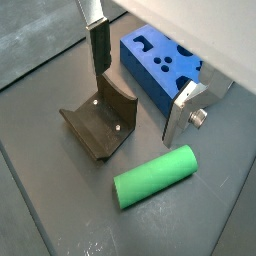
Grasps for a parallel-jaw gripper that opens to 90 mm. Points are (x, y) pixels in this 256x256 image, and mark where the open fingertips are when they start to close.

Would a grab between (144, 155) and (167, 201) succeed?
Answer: Yes

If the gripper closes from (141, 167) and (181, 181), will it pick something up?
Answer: No

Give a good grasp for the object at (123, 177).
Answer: [[148, 157], [163, 198]]

